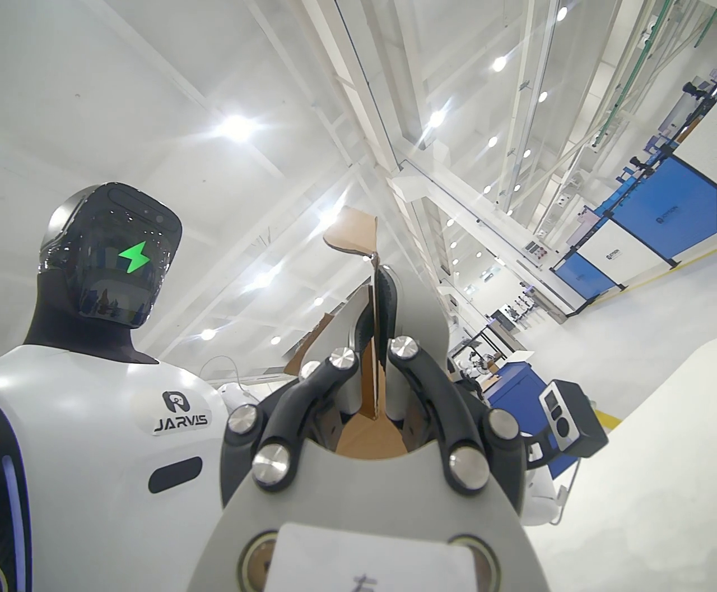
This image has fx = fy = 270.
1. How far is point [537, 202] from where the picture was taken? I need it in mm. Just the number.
6173
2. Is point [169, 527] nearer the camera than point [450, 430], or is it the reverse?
point [450, 430]
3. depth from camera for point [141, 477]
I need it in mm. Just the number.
234
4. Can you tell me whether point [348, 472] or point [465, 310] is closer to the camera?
point [348, 472]
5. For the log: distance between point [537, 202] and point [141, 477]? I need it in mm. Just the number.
7526
